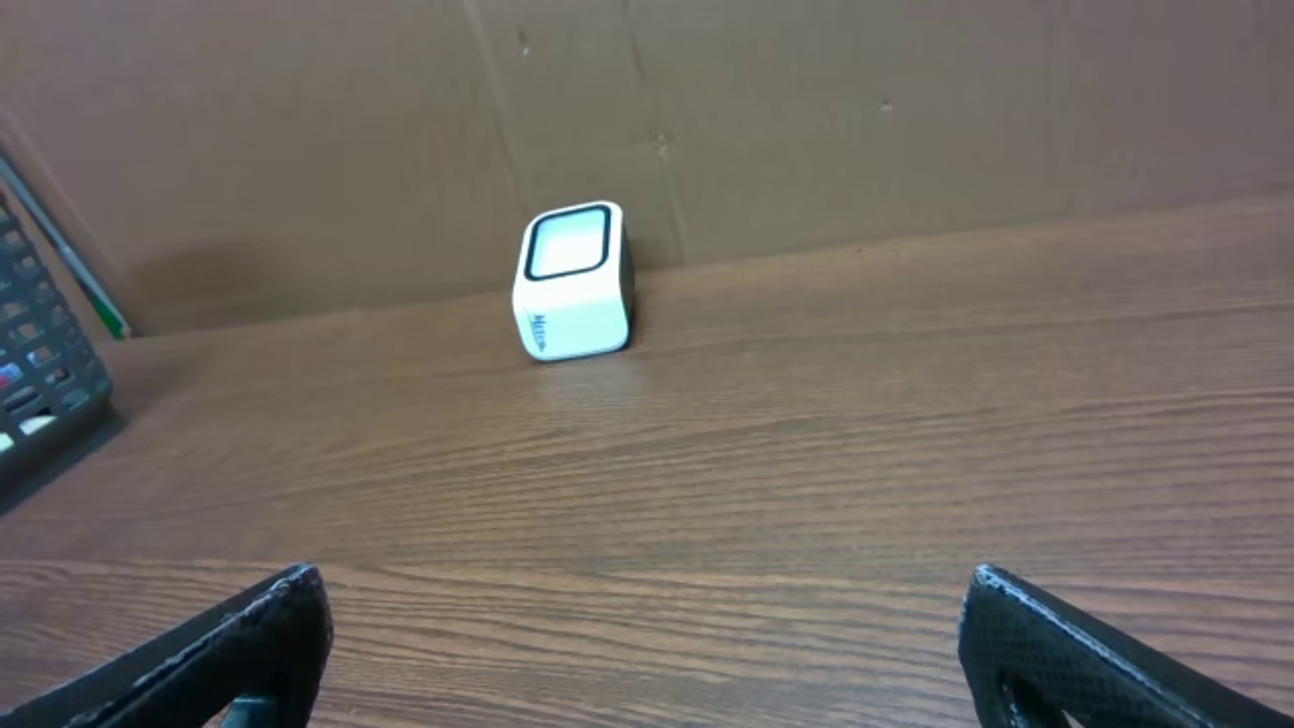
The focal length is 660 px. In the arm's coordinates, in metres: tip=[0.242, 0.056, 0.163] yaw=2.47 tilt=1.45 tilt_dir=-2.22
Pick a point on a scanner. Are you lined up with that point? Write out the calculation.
Scanner: at (573, 282)
Going straight down, the gripper lands: below the picture
Error right in the picture ≈ -0.086 m
Error up in the picture ≈ 0.410 m
Picture right, in the arm's axes = (cos(yaw), sin(yaw)) = (cos(2.47), sin(2.47)) = (-0.783, 0.622)
Picture up, in the arm's axes = (-sin(yaw), cos(yaw)) = (-0.622, -0.783)
Move = error right × picture right + error up × picture up = -0.086 × (-0.783, 0.622) + 0.410 × (-0.622, -0.783) = (-0.188, -0.375) m
Target = tip + move = (0.242, 0.056) + (-0.188, -0.375) = (0.054, -0.319) m
Length of the move = √((-0.188)² + (-0.375)²) = 0.419 m
Lined up (within 0.02 m)? 0.419 ≥ 0.02, so no
